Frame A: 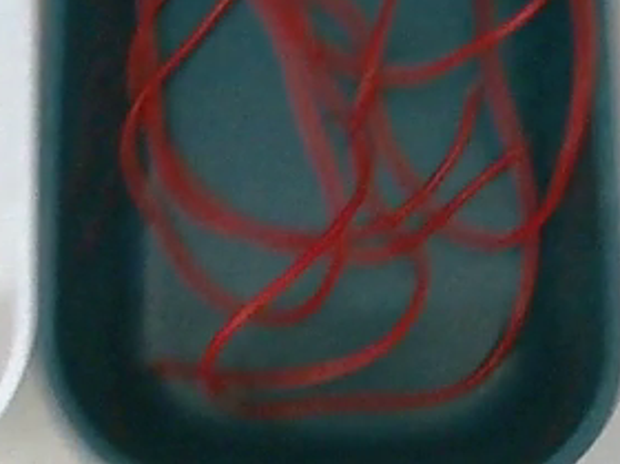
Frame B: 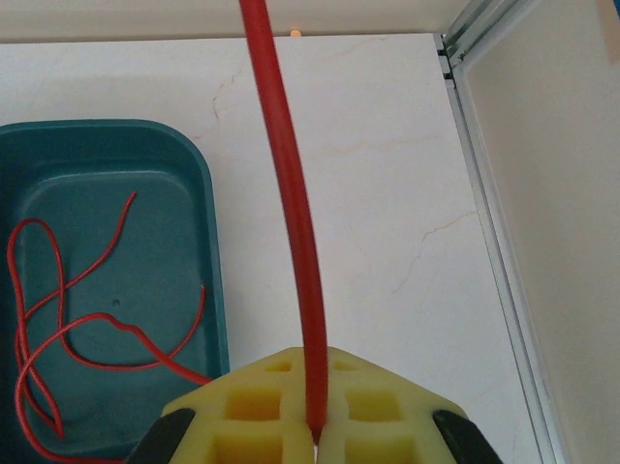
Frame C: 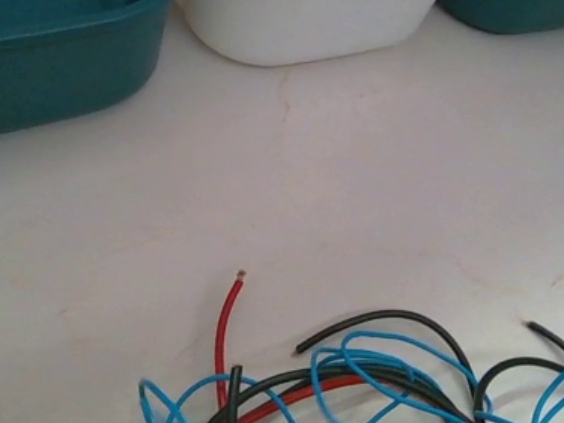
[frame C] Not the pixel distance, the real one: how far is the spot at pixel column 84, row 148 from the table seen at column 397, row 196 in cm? 14.3
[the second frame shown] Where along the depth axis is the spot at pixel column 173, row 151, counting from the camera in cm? 28.4
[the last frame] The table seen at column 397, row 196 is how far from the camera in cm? 27.8
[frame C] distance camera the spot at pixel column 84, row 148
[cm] 25.6
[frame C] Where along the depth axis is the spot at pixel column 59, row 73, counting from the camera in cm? 22.9
